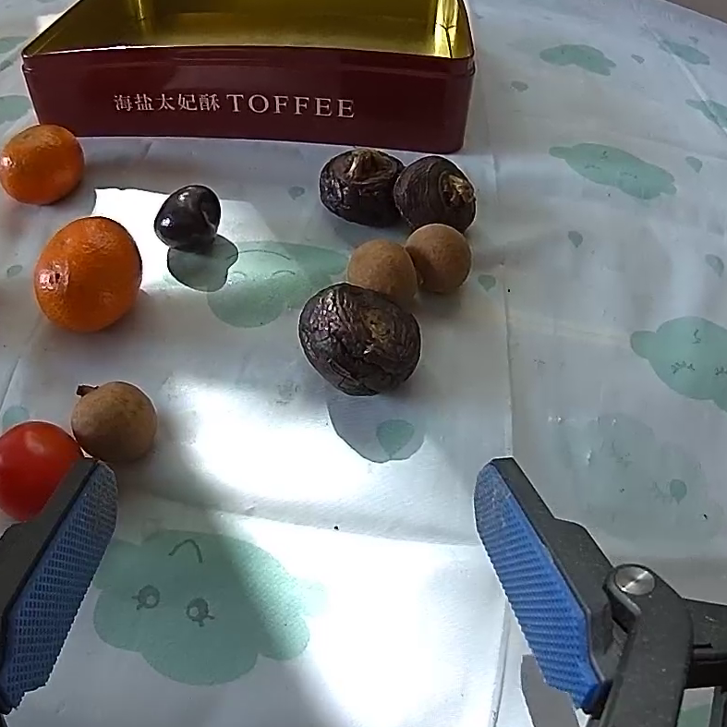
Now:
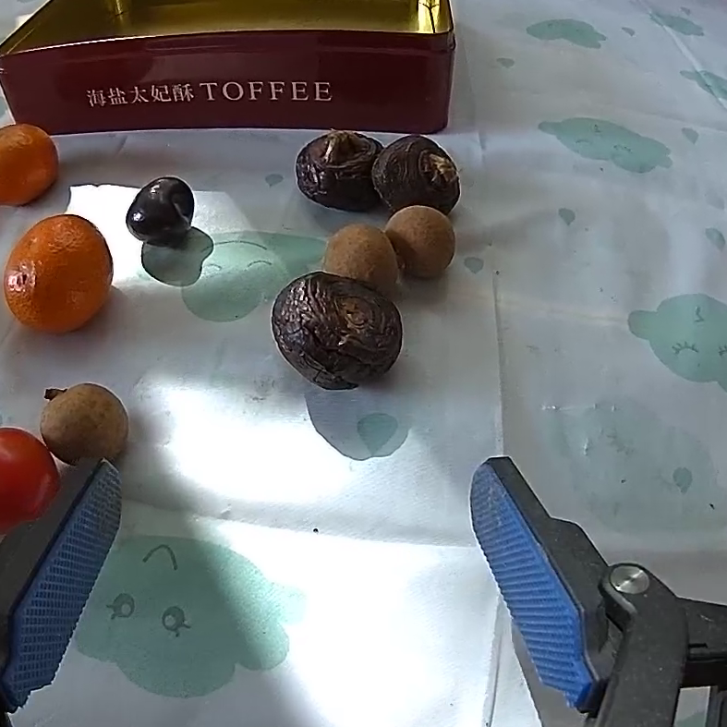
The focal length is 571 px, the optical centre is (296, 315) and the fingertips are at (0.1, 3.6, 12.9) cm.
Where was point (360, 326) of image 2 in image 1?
[383, 336]
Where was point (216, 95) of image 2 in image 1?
[242, 107]
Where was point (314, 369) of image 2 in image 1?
[340, 375]
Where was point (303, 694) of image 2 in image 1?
[321, 683]
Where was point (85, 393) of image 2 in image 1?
[118, 391]
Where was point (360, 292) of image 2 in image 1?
[383, 304]
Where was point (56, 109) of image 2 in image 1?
[82, 112]
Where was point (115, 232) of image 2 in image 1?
[143, 236]
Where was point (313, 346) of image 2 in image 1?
[340, 354]
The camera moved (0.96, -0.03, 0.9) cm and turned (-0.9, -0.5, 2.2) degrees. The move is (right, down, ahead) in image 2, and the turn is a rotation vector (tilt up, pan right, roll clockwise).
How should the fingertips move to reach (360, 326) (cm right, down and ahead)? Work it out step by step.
Same point in image 1: (383, 336)
Lens distortion: small
Without the rotation = (383, 336) rotated by (0.9, 0.5, -2.2) degrees = (389, 324)
Shift in x = 389 - 360 = 29 px
Pixels from centre = 389 - 296 = 93 px
Depth = (focal length * move right - pixels from centre * move ahead) / shift = (571 * 0.96 - 93 * 0.9) / 29 = (548.16 - 83.7) / 29 = 464.46 / 29 = 16.0 cm
Right of the camera = (x - centre x) * depth / focal length = (360 - 296) * 16.0 / 571 = 1.8 cm
Down from the camera = (y - centre y) * depth / focal length = (326 - 315) * 16.0 / 571 = 0.3 cm
From the fingertips = (right, down, depth) - fingertips = (1.8, 0.3, 16.0) - (0.1, 3.6, 12.9) = (1.7, -3.3, 3.1) cm
Is that point where the fingertips would close? no
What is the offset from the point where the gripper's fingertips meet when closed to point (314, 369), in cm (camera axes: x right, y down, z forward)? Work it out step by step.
Same point in image 1: (340, 375)
Lens distortion: small
Without the rotation = (340, 375) rotated by (0.9, 0.5, -2.2) degrees = (347, 364)
Shift in x = 347 - 314 = 33 px
Pixels from centre = 347 - 296 = 51 px
Depth = (focal length * move right - pixels from centre * move ahead) / shift = (571 * 0.96 - 51 * 0.9) / 33 = (548.16 - 45.9) / 33 = 502.26 / 33 = 15.2 cm
Right of the camera = (x - centre x) * depth / focal length = (314 - 296) * 15.2 / 571 = 0.5 cm
Down from the camera = (y - centre y) * depth / focal length = (369 - 315) * 15.2 / 571 = 1.4 cm
From the fingertips = (right, down, depth) - fingertips = (0.5, 1.4, 15.2) - (0.1, 3.6, 12.9) = (0.4, -2.2, 2.3) cm
Is that point where the fingertips would close? no
